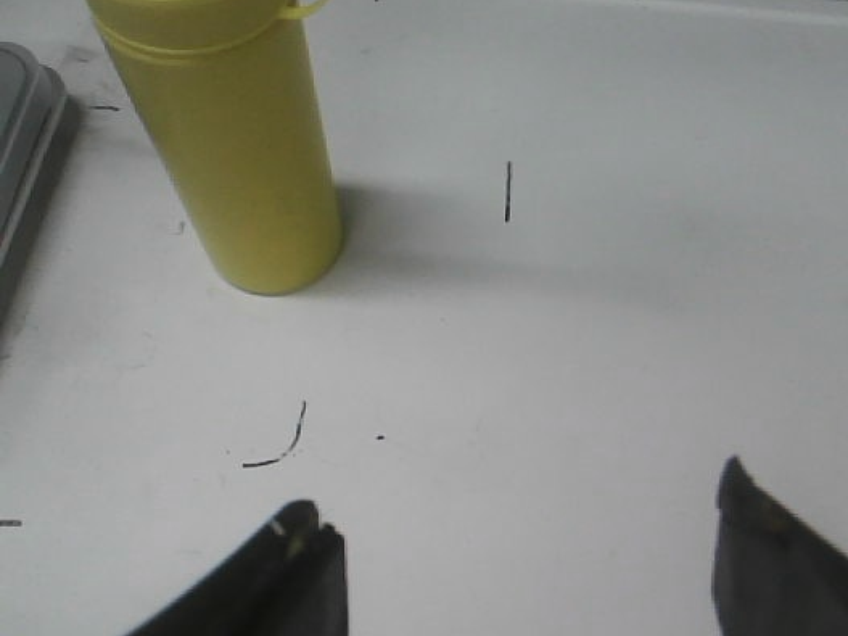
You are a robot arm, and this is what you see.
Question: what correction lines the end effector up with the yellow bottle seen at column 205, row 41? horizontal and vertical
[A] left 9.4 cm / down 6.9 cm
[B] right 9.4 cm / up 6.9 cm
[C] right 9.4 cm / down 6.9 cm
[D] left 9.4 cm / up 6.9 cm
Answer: D

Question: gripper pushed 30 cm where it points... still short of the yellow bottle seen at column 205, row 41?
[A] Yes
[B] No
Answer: B

